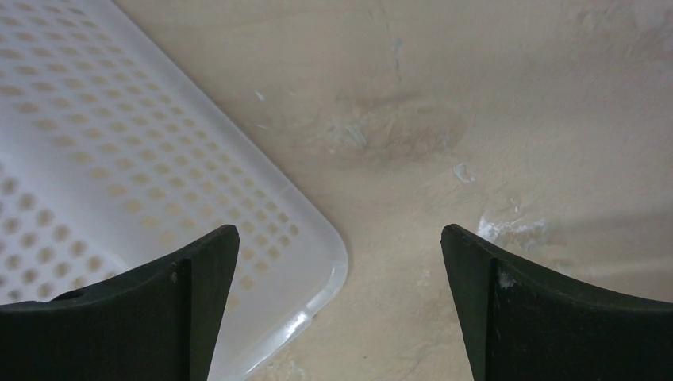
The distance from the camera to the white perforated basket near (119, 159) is 24.4cm.
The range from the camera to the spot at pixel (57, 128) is 24.5cm.
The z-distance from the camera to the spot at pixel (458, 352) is 24.4cm.
